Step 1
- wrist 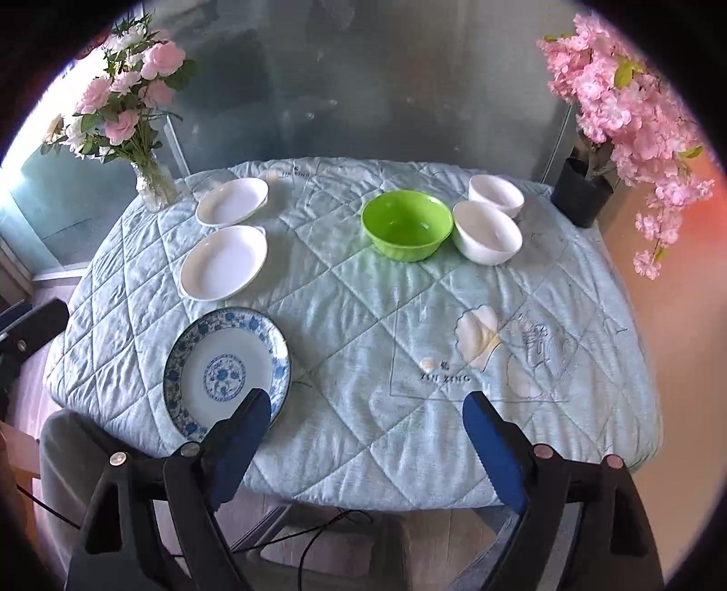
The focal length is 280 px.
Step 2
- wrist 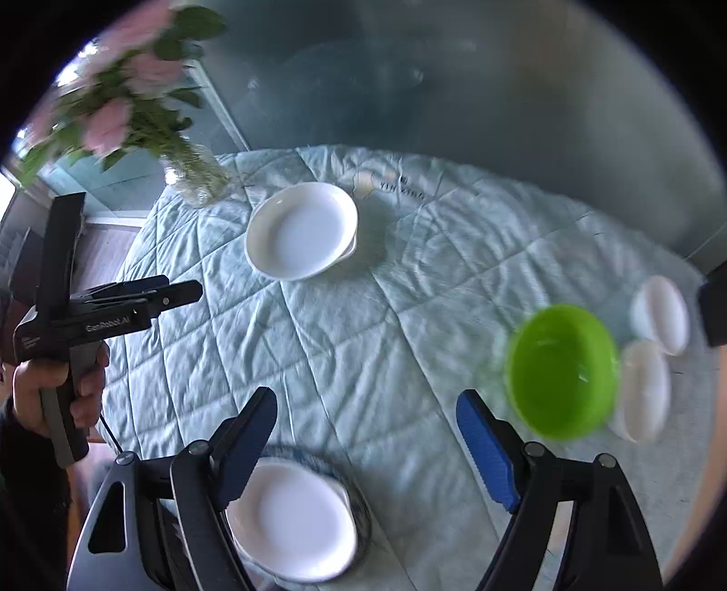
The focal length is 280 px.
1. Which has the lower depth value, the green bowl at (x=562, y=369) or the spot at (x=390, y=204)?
the green bowl at (x=562, y=369)
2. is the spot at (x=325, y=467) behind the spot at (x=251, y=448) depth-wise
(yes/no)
yes
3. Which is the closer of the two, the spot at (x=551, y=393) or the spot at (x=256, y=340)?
the spot at (x=551, y=393)
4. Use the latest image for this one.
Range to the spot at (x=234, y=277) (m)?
roughly 0.33 m
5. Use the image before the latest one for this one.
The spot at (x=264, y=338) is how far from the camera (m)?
roughly 0.31 m
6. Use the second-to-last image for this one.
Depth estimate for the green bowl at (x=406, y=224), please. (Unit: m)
roughly 0.41 m
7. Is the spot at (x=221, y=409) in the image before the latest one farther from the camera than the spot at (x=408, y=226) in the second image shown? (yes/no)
no
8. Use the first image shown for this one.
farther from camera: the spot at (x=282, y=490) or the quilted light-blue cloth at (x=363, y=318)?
the quilted light-blue cloth at (x=363, y=318)
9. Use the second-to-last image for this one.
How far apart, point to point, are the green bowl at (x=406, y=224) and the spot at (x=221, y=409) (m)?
roughly 0.36 m
